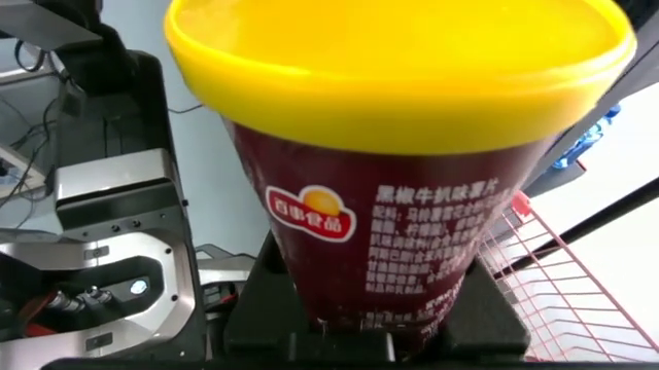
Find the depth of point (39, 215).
1238 mm
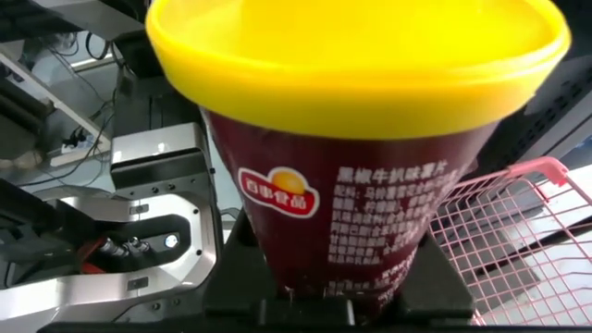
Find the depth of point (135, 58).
493 mm
